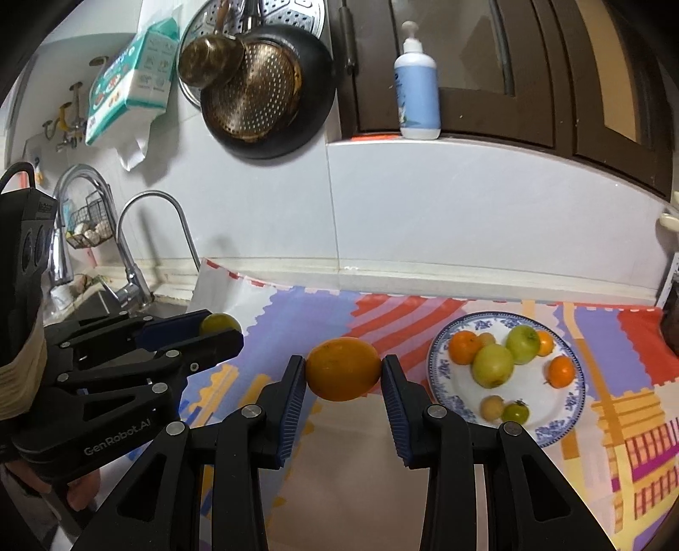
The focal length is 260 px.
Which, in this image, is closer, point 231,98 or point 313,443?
point 313,443

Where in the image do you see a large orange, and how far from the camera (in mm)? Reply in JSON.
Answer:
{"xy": [343, 368], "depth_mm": 107}

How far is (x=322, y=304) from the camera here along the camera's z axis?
0.422 metres

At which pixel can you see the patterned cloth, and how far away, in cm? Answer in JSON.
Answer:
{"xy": [296, 313], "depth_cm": 41.3}

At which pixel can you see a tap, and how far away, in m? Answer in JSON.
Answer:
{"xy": [133, 278], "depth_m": 0.476}

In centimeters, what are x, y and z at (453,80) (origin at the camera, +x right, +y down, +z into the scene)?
(17.4, -33.3, 28.4)

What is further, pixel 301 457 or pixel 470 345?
pixel 470 345

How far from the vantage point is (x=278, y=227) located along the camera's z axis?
1.395 feet

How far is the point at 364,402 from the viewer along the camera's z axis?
266 mm

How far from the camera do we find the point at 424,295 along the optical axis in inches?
15.84

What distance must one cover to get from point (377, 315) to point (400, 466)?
0.230m

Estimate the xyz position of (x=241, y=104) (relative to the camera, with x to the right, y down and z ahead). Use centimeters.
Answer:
(-14.1, -26.0, 27.4)

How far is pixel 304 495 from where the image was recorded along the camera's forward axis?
0.179 m

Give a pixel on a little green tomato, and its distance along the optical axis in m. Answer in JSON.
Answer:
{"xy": [515, 412], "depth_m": 0.197}

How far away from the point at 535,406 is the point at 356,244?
341mm

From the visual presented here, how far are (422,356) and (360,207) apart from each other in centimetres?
22.6

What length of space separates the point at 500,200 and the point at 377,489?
1.238 feet

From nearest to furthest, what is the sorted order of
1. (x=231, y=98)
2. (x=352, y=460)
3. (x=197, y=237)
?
(x=352, y=460), (x=231, y=98), (x=197, y=237)

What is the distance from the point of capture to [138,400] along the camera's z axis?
6.5cm

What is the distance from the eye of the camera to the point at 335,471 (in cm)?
19.9

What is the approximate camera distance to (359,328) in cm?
37.1

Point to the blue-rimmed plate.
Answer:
(569, 407)
